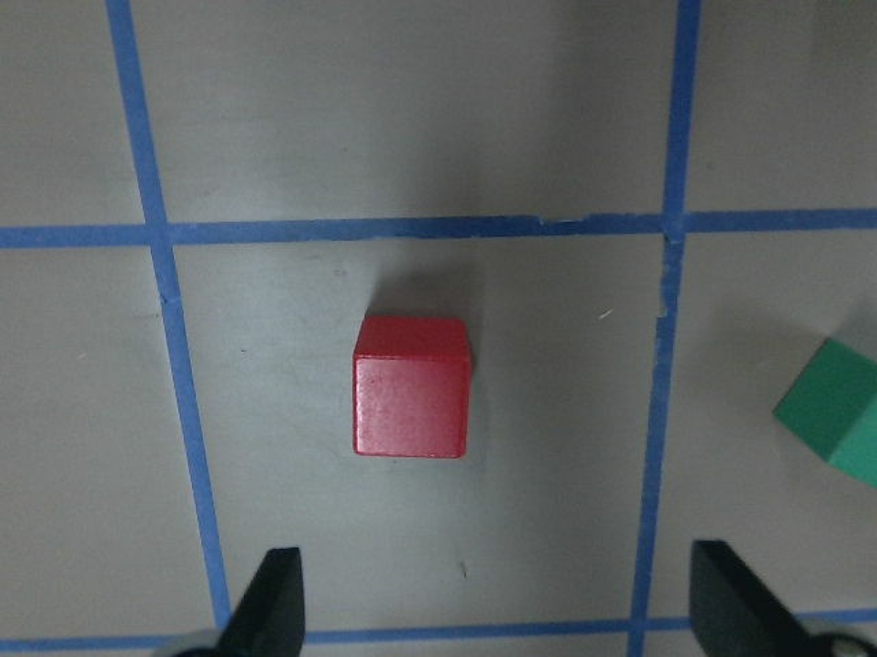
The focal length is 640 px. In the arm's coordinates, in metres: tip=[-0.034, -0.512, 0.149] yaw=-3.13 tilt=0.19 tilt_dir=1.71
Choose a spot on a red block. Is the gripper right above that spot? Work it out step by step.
Red block: at (413, 362)
Going straight down, the gripper lands at: (466, 390)
Error right in the picture ≈ -0.022 m
Error up in the picture ≈ 0.013 m
Picture right, in the arm's axes = (cos(yaw), sin(yaw)) = (cos(-3.13), sin(-3.13)) = (-1.000, -0.012)
Picture up, in the arm's axes = (-sin(yaw), cos(yaw)) = (0.012, -1.000)
Move = error right × picture right + error up × picture up = -0.022 × (-1.000, -0.012) + 0.013 × (0.012, -1.000) = (0.022, -0.013) m
Target = tip + move = (-0.034, -0.512) + (0.022, -0.013) = (-0.012, -0.525) m
Length of the move = √(0.022² + (-0.013)²) = 0.026 m
Lined up (within 0.02 m)? 0.026 ≥ 0.02, so no
